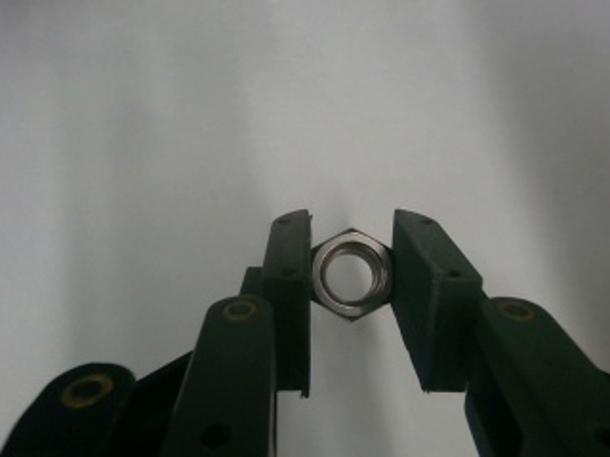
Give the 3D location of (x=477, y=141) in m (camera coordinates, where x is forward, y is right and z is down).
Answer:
(0.151, 0.064, -0.032)

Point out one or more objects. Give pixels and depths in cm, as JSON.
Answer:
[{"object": "steel hex nut", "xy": [347, 275], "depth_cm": 13.1}]

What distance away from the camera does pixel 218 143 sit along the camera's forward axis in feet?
0.501

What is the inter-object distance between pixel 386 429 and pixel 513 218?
0.083m

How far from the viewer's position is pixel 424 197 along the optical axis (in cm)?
14.6

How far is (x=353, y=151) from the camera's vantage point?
15.1 cm

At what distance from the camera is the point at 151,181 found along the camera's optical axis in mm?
149

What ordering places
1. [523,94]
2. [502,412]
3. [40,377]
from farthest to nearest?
1. [523,94]
2. [40,377]
3. [502,412]

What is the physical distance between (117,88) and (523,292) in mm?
165

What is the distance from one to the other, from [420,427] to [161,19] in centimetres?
17.8

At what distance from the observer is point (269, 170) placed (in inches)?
5.89

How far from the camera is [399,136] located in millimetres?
152

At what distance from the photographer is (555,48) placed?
0.526 ft

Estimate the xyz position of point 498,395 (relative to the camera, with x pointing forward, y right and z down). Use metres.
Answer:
(0.063, 0.030, 0.026)

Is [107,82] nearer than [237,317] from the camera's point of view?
No

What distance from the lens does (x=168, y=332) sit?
5.36 inches

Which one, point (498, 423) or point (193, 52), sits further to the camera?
point (193, 52)

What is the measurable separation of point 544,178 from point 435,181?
0.040m
